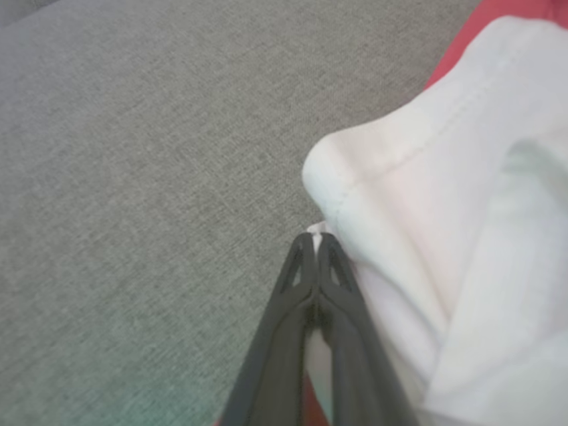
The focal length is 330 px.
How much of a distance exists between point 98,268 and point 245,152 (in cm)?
6.3

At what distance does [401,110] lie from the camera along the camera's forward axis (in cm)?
11.7

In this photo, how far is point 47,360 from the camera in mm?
98

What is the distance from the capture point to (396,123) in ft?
0.376

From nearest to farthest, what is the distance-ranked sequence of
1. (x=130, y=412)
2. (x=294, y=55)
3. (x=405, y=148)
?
(x=130, y=412), (x=405, y=148), (x=294, y=55)

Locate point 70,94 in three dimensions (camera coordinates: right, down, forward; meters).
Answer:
(-0.092, -0.051, 0.148)

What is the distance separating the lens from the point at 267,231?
11.0 centimetres

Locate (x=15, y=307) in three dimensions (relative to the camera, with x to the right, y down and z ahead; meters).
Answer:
(-0.083, 0.030, 0.105)

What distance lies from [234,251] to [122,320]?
0.039m

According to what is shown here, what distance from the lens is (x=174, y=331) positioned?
99 mm

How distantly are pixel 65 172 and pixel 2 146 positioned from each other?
36mm

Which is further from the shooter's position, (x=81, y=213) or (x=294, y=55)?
(x=294, y=55)

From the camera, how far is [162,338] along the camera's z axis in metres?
0.098

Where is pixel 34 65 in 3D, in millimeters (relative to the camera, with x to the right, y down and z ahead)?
(-118, -70, 161)

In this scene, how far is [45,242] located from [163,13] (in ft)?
0.415

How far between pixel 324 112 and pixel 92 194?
0.298ft

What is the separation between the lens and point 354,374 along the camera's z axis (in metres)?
0.061

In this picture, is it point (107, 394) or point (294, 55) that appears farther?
point (294, 55)

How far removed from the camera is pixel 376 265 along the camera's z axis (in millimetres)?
93

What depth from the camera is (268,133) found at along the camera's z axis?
5.02 inches

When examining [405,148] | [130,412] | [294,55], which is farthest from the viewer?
[294,55]

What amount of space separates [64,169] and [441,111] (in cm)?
14.0
